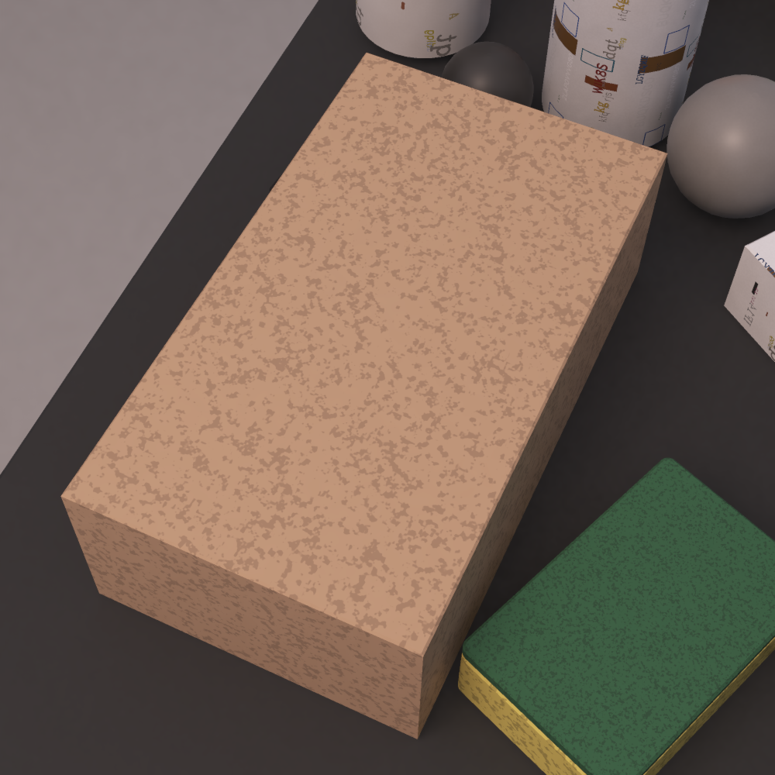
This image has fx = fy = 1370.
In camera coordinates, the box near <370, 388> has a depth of 44 cm.
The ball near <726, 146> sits 53 cm from the camera.
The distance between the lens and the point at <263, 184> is 58 cm.
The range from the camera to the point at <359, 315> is 45 cm.
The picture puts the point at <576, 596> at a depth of 44 cm.
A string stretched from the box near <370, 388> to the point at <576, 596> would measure 9 cm.
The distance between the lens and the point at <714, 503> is 45 cm.
